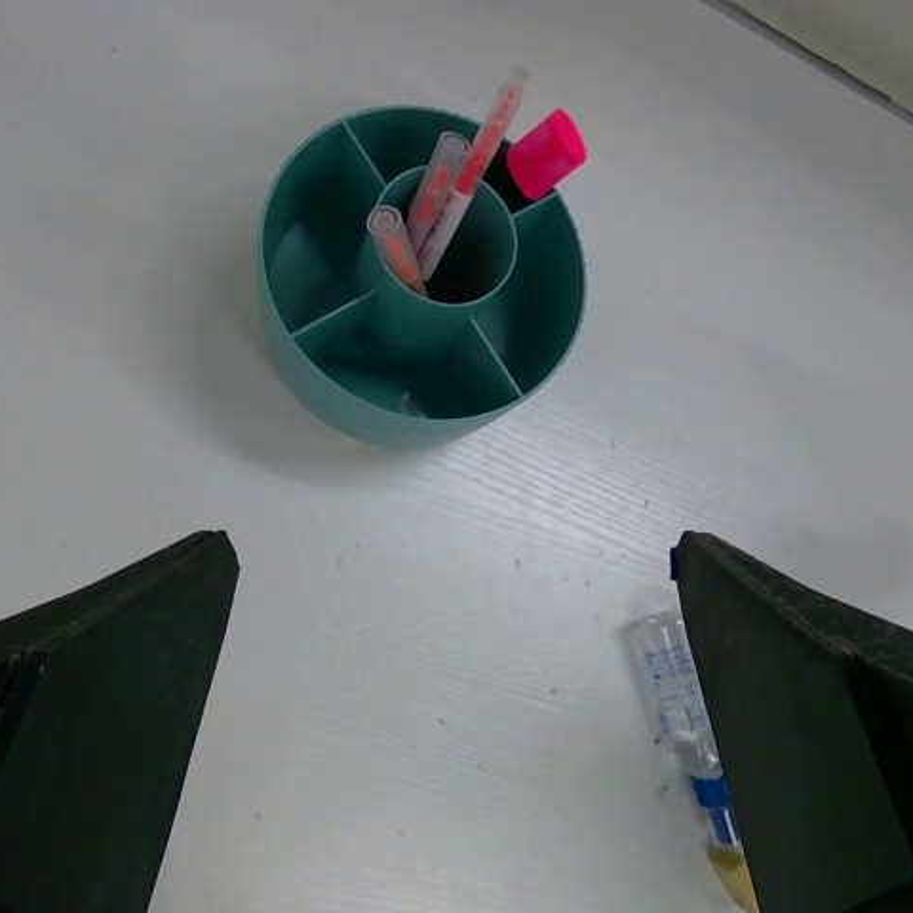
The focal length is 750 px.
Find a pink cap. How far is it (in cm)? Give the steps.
Position in the image: (550, 151)
Edges: (515, 180), (577, 130)
Apparent size = sqrt((577 - 515)^2 + (180 - 130)^2) = 80 px
Real size: about 3.5 cm
Depth = focal length * real size / apparent size = 750 * 3.5 / 80 = 32.8 cm
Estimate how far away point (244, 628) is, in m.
0.371
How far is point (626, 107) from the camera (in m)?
0.490
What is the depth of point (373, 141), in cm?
34.4
